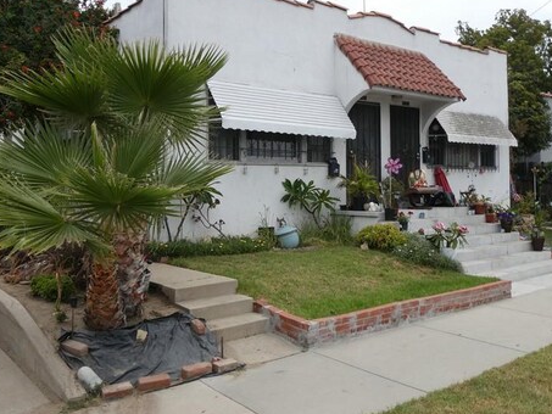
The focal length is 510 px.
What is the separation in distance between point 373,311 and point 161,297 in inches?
99.5

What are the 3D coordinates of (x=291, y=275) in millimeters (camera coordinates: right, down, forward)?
(225, 964, 7267)

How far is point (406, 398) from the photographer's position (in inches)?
167

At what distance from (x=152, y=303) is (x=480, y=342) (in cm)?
373

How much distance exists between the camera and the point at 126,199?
14.0 feet

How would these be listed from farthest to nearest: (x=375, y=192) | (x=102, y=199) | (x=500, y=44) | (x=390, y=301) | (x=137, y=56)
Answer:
1. (x=500, y=44)
2. (x=375, y=192)
3. (x=390, y=301)
4. (x=137, y=56)
5. (x=102, y=199)

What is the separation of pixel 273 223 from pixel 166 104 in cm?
501

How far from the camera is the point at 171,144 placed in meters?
5.54

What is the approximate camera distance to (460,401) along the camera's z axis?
4118 millimetres

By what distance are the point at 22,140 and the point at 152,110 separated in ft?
4.20

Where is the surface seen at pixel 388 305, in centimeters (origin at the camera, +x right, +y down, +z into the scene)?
(136, 118, 625)

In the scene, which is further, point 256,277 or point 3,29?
point 3,29

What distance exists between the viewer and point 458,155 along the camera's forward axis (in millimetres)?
13624

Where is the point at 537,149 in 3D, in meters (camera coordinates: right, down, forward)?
(9.31, -2.06, 18.01)

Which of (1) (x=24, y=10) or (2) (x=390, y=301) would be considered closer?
(2) (x=390, y=301)

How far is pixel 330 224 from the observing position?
1040 centimetres

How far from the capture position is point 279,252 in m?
8.92

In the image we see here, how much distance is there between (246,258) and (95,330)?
3.52 m

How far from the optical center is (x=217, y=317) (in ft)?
19.3

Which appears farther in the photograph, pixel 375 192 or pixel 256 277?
pixel 375 192

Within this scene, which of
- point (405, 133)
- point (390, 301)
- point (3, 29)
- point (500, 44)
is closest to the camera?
point (390, 301)

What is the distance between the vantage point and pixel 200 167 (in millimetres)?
5210

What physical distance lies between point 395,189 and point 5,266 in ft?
25.1
